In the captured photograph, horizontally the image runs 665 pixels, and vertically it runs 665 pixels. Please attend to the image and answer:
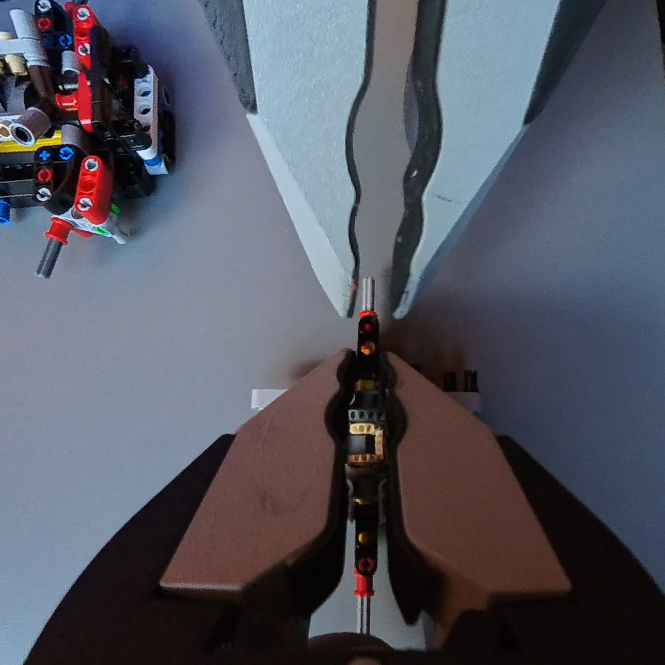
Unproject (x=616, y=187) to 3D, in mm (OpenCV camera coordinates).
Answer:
(133, -65, 194)

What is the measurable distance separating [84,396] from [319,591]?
147 mm

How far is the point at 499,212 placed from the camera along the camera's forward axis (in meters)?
0.19

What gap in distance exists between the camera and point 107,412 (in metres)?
0.17

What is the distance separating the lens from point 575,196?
194mm

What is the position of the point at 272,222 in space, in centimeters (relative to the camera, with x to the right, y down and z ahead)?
(-2.5, -4.6, 19.6)

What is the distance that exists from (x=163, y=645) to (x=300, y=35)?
0.11m

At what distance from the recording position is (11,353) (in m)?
0.18

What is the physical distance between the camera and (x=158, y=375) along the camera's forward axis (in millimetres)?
178

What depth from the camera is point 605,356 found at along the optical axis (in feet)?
0.56

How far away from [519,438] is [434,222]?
0.10 metres

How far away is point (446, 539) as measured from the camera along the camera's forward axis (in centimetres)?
6.5

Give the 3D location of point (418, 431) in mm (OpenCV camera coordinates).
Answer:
(20, 24, 92)

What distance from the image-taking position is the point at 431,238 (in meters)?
0.12

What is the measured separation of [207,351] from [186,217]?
2.41 inches

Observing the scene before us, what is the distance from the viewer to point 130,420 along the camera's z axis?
17.3cm
